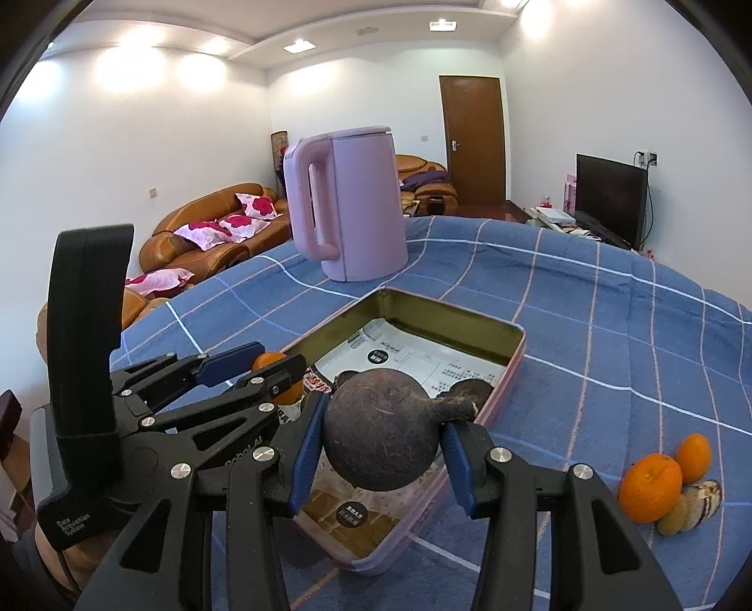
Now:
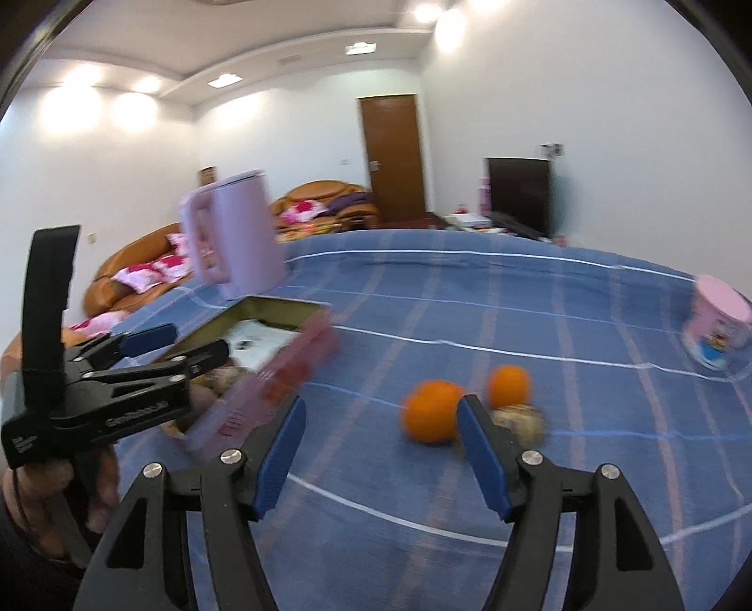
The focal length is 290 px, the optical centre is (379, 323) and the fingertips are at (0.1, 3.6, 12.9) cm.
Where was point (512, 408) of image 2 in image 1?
[704, 485]
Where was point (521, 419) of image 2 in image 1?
[709, 498]
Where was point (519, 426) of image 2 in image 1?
[707, 506]
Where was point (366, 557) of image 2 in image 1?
out of view
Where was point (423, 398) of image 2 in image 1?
[654, 480]
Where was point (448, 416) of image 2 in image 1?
[670, 498]
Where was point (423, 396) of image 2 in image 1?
[654, 477]
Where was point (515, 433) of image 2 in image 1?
[705, 512]
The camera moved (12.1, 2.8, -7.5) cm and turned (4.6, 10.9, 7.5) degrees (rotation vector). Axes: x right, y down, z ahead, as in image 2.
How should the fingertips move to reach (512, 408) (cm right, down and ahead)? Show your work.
Match in image 1: (704, 485)
Lens distortion: too large to triangulate
Estimated depth ≈ 17.4 cm
Right of the camera ≈ 9.0 cm
Down from the camera ≈ 5.7 cm
From the fingertips = (right, down, depth) − fingertips = (9.0, 5.7, 17.4) − (0.1, 3.6, 12.9) = (8.9, 2.1, 4.5) cm
If I closed now, would that point be between the fingertips? no
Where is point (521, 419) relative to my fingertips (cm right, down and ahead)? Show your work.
Match in image 1: (709, 498)
Lens distortion: too large to triangulate
Estimated depth ≈ 16.2 cm
Right of the camera ≈ 9.1 cm
Down from the camera ≈ 6.1 cm
From the fingertips = (right, down, depth) − fingertips = (9.1, 6.1, 16.2) − (0.1, 3.6, 12.9) = (9.0, 2.5, 3.3) cm
If I closed now, would that point be between the fingertips? no
